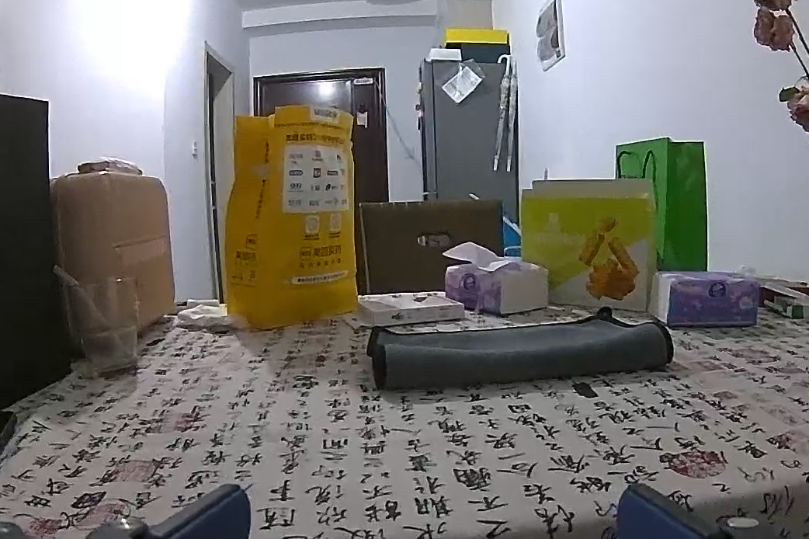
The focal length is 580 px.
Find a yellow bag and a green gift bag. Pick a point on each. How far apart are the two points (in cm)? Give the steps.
Yellow bag: pixel (289, 248), depth ≈ 77.4 cm
Green gift bag: pixel (669, 164), depth ≈ 83.8 cm
Offset in the image plane ≈ 59.2 cm
Depth offset = 83.8 − 77.4 = 6.4 cm
Total distance = √(offset in the image plane² + depth offset²) = √(59.2² + 6.4²) = 59.5 cm
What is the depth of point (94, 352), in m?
0.581
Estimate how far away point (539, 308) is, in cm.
87.1
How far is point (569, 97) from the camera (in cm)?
239.4
